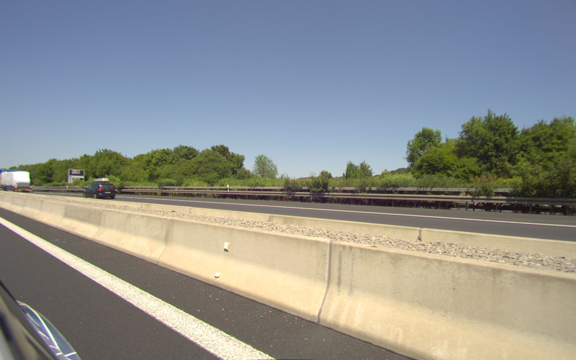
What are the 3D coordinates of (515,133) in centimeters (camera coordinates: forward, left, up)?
(3579, -2776, 524)

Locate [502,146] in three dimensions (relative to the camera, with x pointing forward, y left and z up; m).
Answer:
(34.87, -25.48, 3.67)

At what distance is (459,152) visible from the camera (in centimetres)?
4028

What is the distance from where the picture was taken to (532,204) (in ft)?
50.5

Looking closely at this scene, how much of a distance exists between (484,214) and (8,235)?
699 inches

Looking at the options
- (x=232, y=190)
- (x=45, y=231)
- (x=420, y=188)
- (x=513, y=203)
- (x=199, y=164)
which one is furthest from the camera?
(x=199, y=164)

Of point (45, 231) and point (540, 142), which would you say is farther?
point (540, 142)

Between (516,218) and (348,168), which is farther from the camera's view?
(348,168)

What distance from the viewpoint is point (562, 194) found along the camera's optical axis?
13.2m

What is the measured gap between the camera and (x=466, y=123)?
3928 centimetres

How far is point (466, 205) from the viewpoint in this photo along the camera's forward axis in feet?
52.4

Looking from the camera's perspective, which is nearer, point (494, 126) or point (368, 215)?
point (368, 215)

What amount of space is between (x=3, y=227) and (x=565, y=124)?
49143mm

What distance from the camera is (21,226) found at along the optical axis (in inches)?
415

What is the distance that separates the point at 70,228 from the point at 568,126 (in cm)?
4603

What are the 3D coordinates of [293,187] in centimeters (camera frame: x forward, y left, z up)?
(2337, -77, -66)

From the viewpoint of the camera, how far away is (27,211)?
45.3 feet

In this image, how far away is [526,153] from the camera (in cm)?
3449

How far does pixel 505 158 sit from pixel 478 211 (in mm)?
24961

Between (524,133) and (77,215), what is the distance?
44.1 metres

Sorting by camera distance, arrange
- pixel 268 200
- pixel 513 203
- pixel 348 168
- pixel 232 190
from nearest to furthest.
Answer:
pixel 513 203, pixel 268 200, pixel 232 190, pixel 348 168

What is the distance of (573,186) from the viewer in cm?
1299

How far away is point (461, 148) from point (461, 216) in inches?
1294
